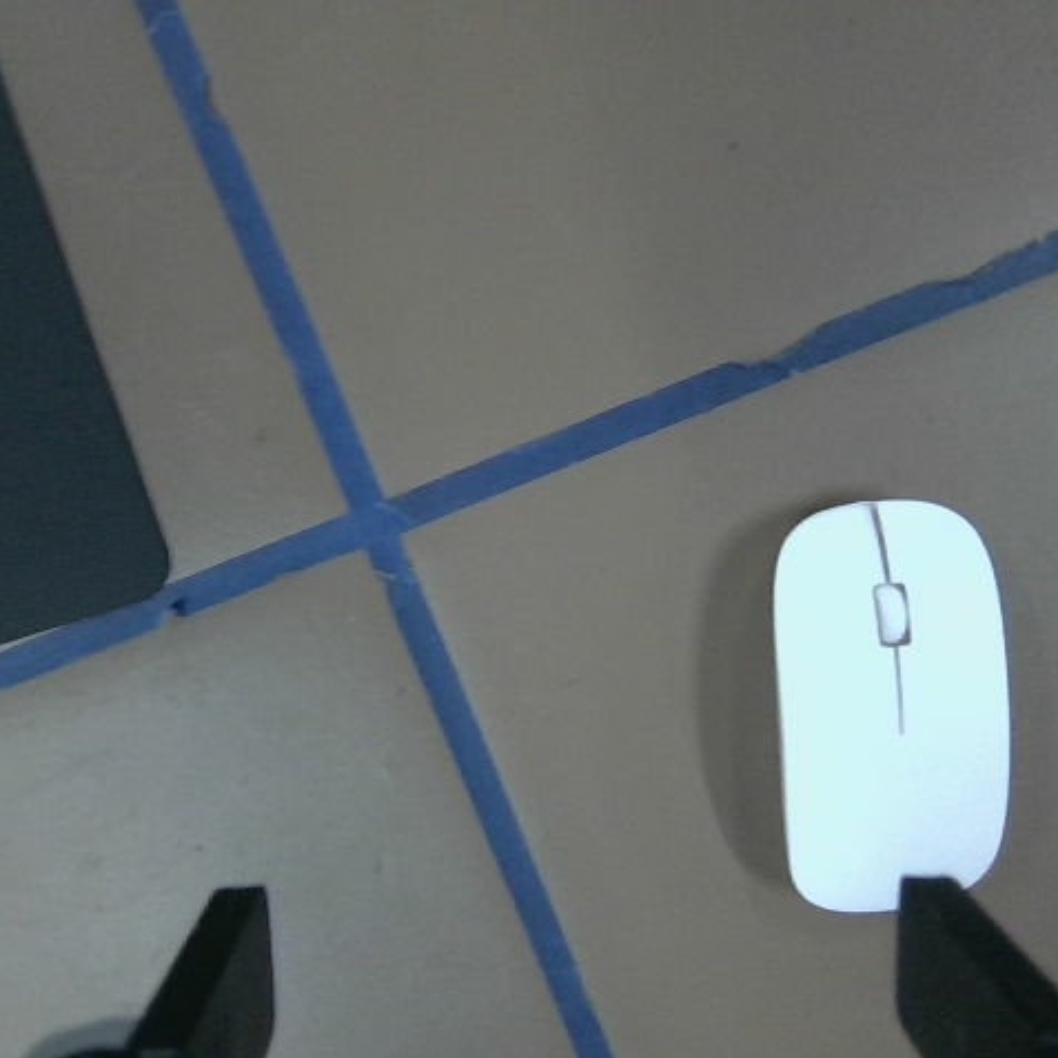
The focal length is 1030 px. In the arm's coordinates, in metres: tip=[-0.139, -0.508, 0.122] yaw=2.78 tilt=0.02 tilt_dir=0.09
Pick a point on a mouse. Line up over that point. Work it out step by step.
Mouse: pixel (890, 702)
Where the gripper would land: (555, 701)
Gap right in the image: about 0.084 m
Gap up in the image: about 0.005 m
Image right, in the arm's axes = (cos(yaw), sin(yaw)) = (cos(2.78), sin(2.78)) = (-0.935, 0.354)
Image up, in the arm's axes = (-sin(yaw), cos(yaw)) = (-0.354, -0.935)
Move = gap right * image right + gap up * image up = 0.084 * (-0.935, 0.354) + 0.005 * (-0.354, -0.935) = (-0.080, 0.025) m
New position = tip + move = (-0.139, -0.508) + (-0.080, 0.025) = (-0.219, -0.483) m
Distance to move = sqrt((-0.080)^2 + 0.025^2) = 0.084 m
Lined up already (within 0.02 m)? 0.084 >= 0.02, so no
